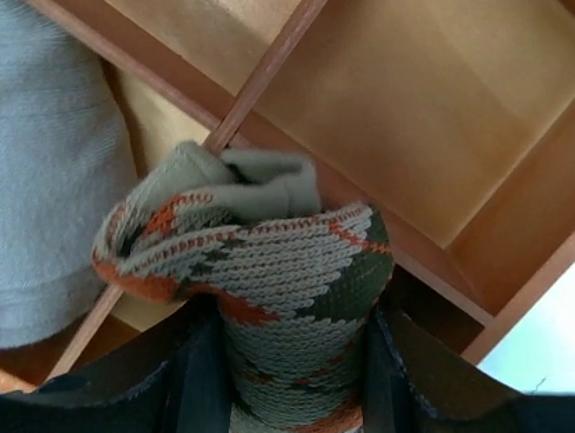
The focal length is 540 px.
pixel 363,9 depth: 155 mm
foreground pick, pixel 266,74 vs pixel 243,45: pixel 266,74
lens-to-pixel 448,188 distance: 173 mm
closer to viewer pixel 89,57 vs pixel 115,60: pixel 115,60
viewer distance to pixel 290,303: 100 mm
